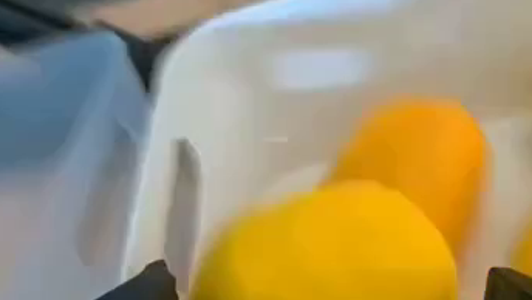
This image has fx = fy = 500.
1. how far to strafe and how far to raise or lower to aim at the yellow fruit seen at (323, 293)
Roughly 2 mm left and 10 mm down.
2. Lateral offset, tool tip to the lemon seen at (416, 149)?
30 mm right.
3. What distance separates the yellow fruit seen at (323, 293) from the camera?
Its depth is about 124 mm.
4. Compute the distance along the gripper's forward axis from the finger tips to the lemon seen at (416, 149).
Looks like 60 mm.
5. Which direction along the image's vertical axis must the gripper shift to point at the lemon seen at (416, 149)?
Up, in the image.
